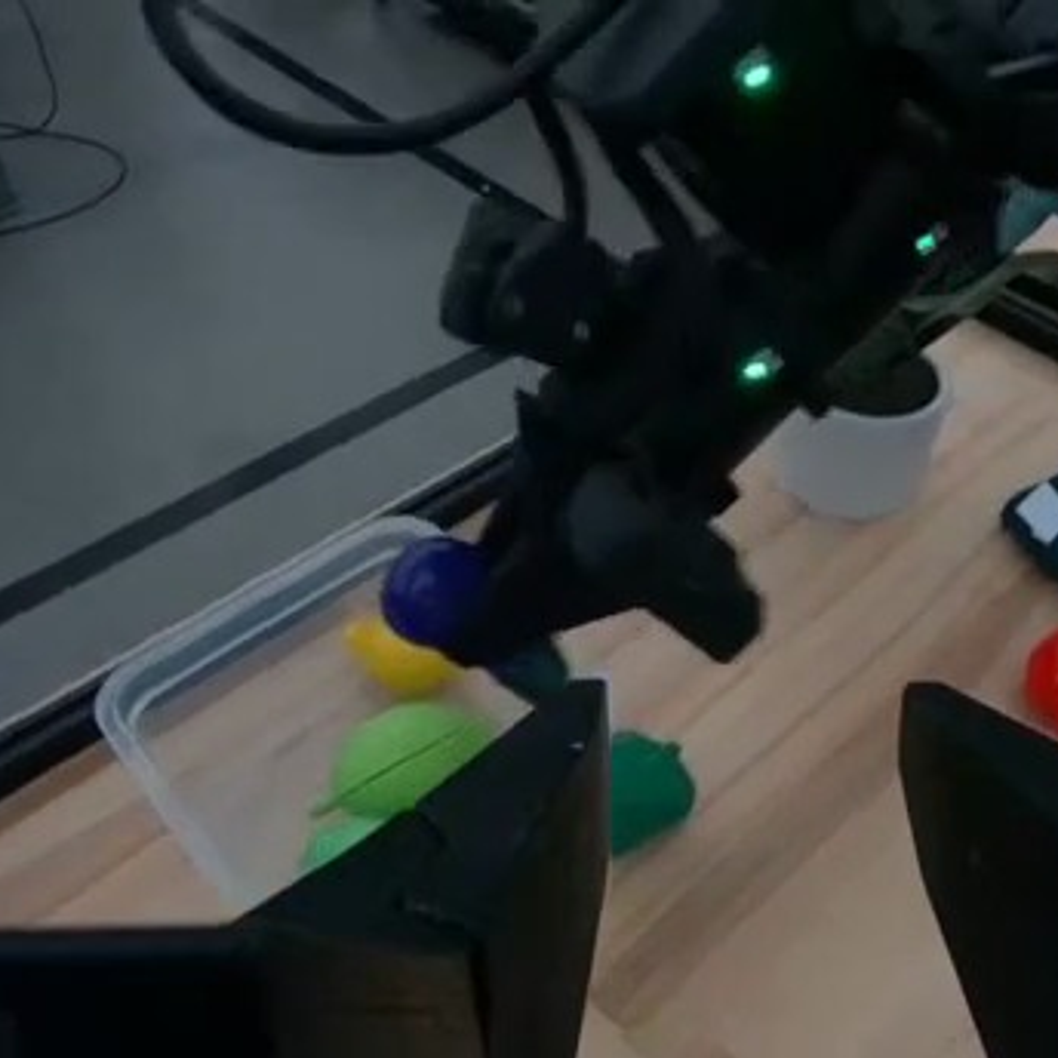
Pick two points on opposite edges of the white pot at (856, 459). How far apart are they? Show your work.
Physical size: about 9.8 cm
Edges: (778, 484), (937, 435)
Size in the image = sqrt((937 - 778)^2 + (484 - 435)^2) = 166 px
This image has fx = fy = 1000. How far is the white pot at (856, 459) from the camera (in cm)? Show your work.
Distance from the camera = focal length * physical size / size in the image = 1000 * 9.8 / 166 = 59.0 cm
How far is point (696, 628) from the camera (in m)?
0.26
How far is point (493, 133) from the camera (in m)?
2.90
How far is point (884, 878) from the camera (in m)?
0.45
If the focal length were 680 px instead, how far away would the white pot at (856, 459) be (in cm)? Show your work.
Distance from the camera = focal length * physical size / size in the image = 680 * 9.8 / 166 = 40.1 cm
